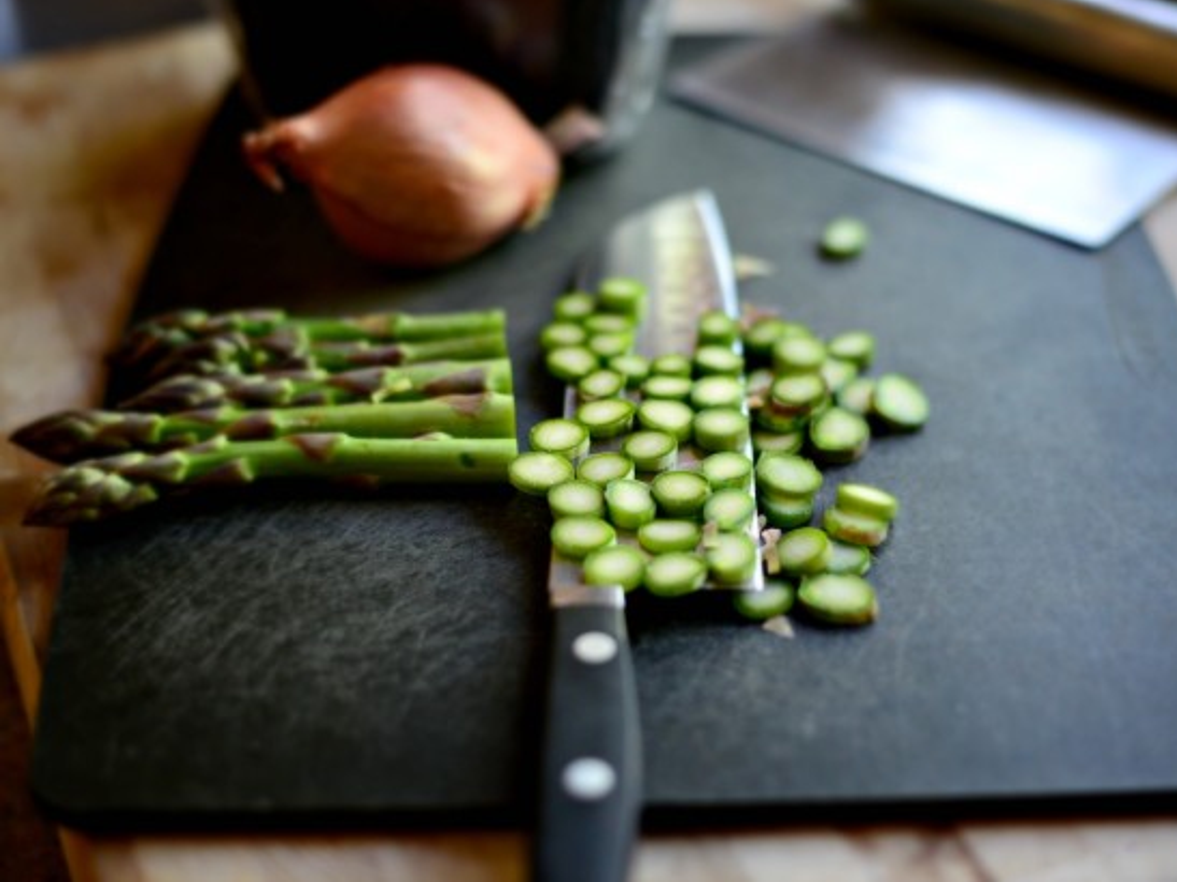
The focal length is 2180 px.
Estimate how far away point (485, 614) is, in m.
0.47
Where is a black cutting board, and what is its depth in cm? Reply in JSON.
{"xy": [915, 713], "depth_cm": 44.7}
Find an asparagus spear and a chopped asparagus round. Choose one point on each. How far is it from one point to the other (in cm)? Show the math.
Asparagus spear: pixel (263, 424), depth ≈ 49.9 cm
Chopped asparagus round: pixel (838, 599), depth ≈ 46.3 cm
Offset in the image plane ≈ 13.4 cm
Depth offset = 49.9 - 46.3 = 3.6 cm
Straight-line distance = √(offset in the image plane² + depth offset²) = √(13.4² + 3.6²) = 13.9 cm
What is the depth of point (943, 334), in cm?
54.4
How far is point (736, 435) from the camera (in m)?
0.49
